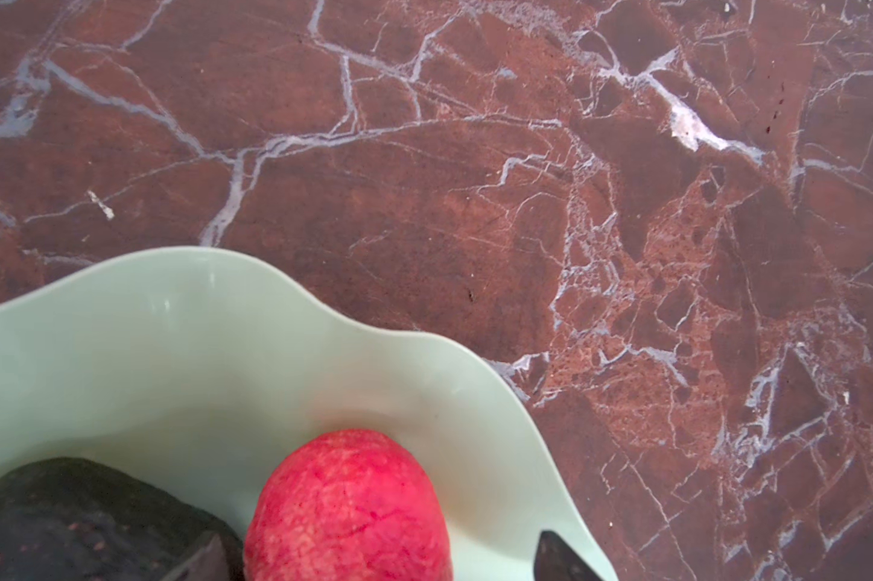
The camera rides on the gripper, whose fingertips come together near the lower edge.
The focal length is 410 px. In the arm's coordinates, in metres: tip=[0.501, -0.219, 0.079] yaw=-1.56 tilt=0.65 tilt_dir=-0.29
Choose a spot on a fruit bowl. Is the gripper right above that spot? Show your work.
Fruit bowl: at (174, 364)
Spot straight below the gripper: (375, 558)
Error right in the picture ≈ -0.051 m
Error up in the picture ≈ 0.043 m
Picture right, in the arm's axes = (cos(yaw), sin(yaw)) = (cos(-1.56), sin(-1.56)) = (0.011, -1.000)
Picture up, in the arm's axes = (-sin(yaw), cos(yaw)) = (1.000, 0.011)
Move = error right × picture right + error up × picture up = -0.051 × (0.011, -1.000) + 0.043 × (1.000, 0.011) = (0.042, 0.051) m
New position = tip + move = (0.501, -0.219) + (0.042, 0.051) = (0.543, -0.168) m
Length of the move = √(0.042² + 0.051²) = 0.066 m
Lined up (within 0.02 m)? 0.066 ≥ 0.02, so no
